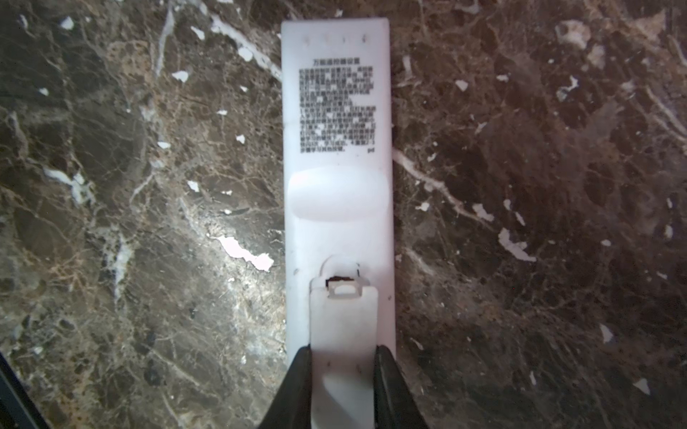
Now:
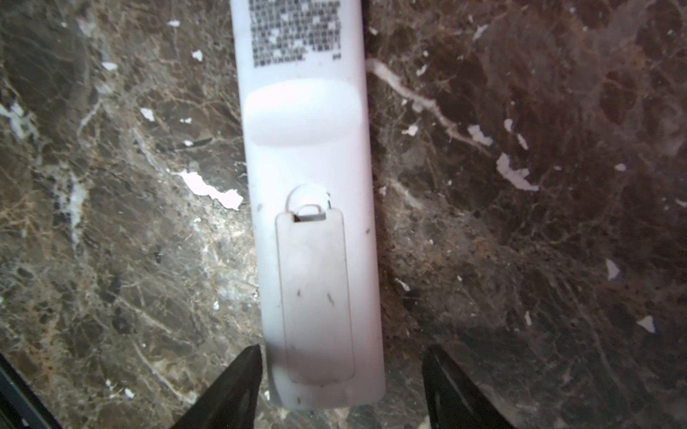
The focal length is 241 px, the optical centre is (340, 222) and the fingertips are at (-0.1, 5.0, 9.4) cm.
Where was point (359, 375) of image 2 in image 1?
out of view
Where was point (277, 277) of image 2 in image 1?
[307, 337]
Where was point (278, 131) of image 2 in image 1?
[318, 207]
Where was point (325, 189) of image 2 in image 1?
[355, 260]
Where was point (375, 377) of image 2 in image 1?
out of view
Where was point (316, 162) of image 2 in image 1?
[348, 236]
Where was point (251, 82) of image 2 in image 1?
[296, 164]
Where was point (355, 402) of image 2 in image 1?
out of view
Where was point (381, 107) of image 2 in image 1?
[398, 186]
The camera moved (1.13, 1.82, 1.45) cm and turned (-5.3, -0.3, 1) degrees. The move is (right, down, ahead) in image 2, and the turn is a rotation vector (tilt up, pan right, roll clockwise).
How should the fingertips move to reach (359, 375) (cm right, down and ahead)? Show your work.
Match in image 1: out of view, so can't triangulate
Depth ≈ 9.1 cm
Right of the camera ≈ 0.7 cm
Down from the camera ≈ 5.4 cm
Offset = (right, down, depth) − fingertips = (0.7, 5.4, 9.1) − (-0.1, 5.0, 9.4) = (0.8, 0.4, -0.3) cm
Between the fingers? yes
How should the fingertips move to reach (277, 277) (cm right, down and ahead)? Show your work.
Match in image 1: (307, 337)
Lens distortion: small, but non-square pixels can throw off triangulation
Depth ≈ 9.0 cm
Right of the camera = (x − centre x) × depth / focal length = (277 − 340) × 9.0 / 241 = -2.4 cm
Down from the camera = (y − centre y) × depth / focal length = (277 − 222) × 9.0 / 241 = 2.1 cm
Offset = (right, down, depth) − fingertips = (-2.4, 2.1, 9.0) − (-0.1, 5.0, 9.4) = (-2.3, -2.9, -0.4) cm
Between the fingers? no
